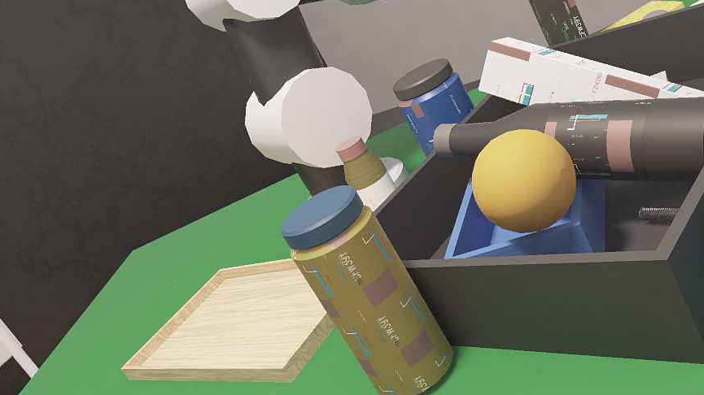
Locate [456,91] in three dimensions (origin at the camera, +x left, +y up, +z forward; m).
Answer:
(-0.109, 0.111, 0.781)

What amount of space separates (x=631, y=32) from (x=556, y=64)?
0.186 m

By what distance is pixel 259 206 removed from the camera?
114.7 cm

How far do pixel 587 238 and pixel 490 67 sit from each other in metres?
0.195

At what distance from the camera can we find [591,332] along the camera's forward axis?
0.466 metres

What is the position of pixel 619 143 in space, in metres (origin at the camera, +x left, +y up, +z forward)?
(-0.189, 0.038, 0.529)

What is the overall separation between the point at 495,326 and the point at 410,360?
0.209ft

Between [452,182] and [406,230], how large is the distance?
0.268 feet

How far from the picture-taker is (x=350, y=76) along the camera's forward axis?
815 mm

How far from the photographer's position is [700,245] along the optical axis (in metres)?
0.425

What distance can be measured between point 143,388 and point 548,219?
0.478 meters

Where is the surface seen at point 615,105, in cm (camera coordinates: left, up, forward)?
(-19.2, 6.7, 54.3)

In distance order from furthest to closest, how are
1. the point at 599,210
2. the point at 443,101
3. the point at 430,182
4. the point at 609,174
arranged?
the point at 443,101 → the point at 430,182 → the point at 599,210 → the point at 609,174

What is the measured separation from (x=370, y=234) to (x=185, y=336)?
1.376 feet

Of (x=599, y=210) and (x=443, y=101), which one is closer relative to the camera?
(x=599, y=210)

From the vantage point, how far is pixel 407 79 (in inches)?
31.70

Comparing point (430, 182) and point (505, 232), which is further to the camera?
point (430, 182)

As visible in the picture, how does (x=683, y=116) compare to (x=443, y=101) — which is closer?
(x=683, y=116)

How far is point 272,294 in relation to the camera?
0.816 meters

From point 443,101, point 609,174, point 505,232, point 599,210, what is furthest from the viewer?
point 443,101

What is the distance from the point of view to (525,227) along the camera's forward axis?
0.526 m

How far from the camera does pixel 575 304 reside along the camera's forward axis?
46.0 centimetres

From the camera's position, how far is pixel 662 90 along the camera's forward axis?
582 mm
